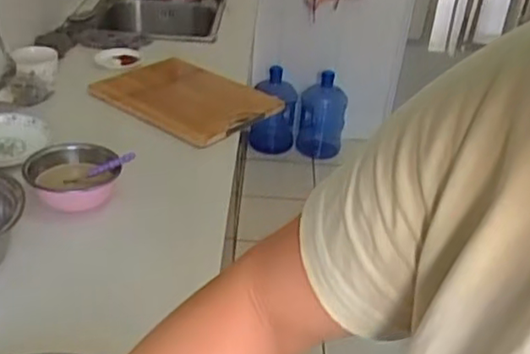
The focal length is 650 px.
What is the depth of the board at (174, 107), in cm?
147.8
